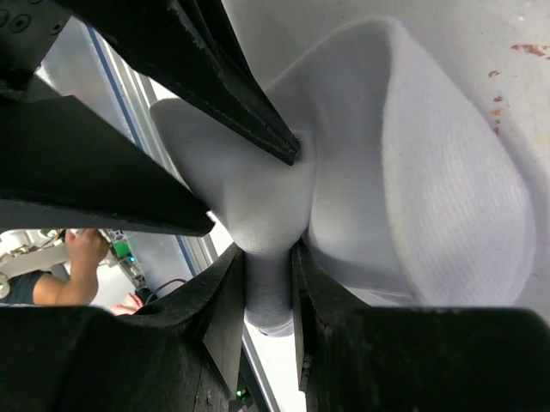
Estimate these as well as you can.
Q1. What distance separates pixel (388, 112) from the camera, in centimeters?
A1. Estimated at 8.8 centimeters.

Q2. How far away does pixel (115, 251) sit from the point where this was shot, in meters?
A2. The depth is 0.835 meters.

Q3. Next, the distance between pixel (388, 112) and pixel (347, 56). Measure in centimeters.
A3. Approximately 2.2 centimeters.

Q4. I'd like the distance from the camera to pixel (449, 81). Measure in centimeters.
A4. It's about 7.8 centimeters away.

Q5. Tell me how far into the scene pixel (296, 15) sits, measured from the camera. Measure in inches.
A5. I'd estimate 4.2 inches.

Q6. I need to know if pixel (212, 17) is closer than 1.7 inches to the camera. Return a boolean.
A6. false

